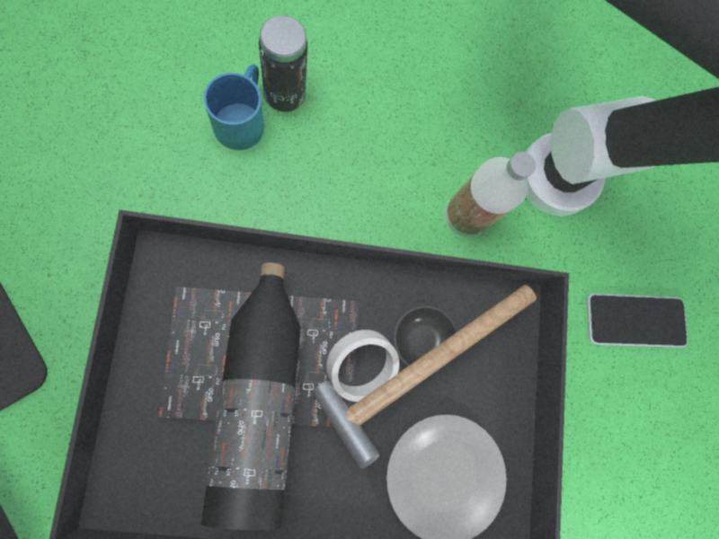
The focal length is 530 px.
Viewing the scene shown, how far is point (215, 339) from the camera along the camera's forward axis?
71.0cm

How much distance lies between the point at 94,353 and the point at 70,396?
0.335ft

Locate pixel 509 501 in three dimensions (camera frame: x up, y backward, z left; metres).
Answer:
(-0.321, -0.736, -0.206)

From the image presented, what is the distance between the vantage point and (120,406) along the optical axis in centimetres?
69.7

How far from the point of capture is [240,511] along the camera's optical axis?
1.839 ft

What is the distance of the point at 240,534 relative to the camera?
0.686 metres

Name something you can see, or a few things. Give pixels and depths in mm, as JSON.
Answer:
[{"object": "plate", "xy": [446, 478], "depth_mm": 727}, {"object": "bottle", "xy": [254, 411], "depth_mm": 598}, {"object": "bowl", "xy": [421, 332], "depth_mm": 761}, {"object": "jar", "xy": [283, 62], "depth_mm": 677}]

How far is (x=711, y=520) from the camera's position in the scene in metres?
0.770

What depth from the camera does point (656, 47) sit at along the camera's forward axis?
2.990 ft

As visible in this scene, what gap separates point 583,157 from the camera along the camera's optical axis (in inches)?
26.57

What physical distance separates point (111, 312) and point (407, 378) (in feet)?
1.261

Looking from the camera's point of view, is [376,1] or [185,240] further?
[376,1]

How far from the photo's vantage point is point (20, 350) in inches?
27.06

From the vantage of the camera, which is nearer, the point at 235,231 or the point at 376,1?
the point at 235,231

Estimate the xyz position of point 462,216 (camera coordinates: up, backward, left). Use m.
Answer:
(0.074, -0.742, -0.143)

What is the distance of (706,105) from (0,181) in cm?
85.6

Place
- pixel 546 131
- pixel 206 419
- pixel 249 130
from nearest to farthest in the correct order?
pixel 206 419
pixel 249 130
pixel 546 131

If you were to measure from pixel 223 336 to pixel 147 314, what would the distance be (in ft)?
0.357
